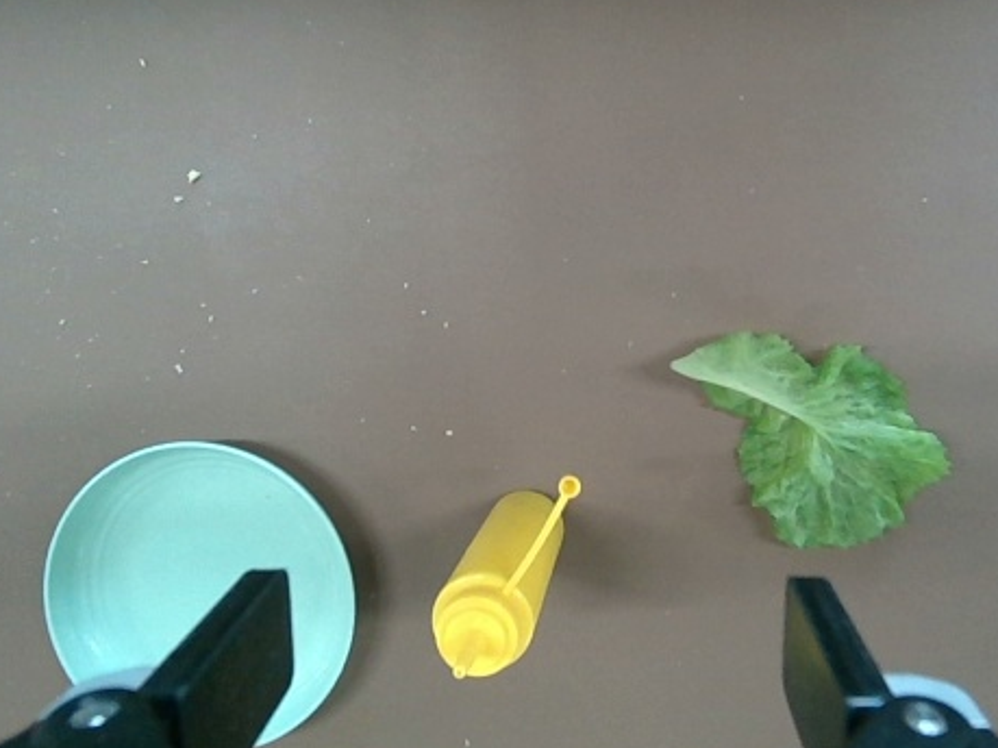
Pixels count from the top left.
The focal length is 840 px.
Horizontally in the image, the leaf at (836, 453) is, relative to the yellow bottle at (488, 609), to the right.
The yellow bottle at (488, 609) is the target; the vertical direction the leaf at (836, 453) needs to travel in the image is down.
